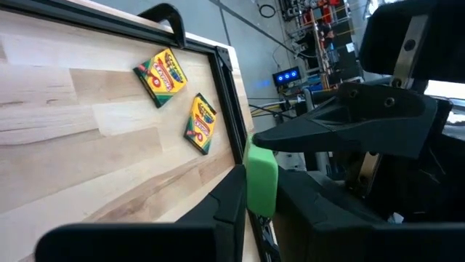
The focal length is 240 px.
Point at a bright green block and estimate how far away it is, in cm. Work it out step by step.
Position in the image: (260, 164)
Edges: (246, 176), (277, 176)
Size in the image = 277 − 246 = 31 px
Real size ≈ 1.1 cm
Distance = focal length × real size ÷ size in the image = 240 × 1.1 ÷ 31 = 8.5 cm
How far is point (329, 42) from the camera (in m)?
5.263
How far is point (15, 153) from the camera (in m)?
0.213
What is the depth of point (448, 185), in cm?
12.4
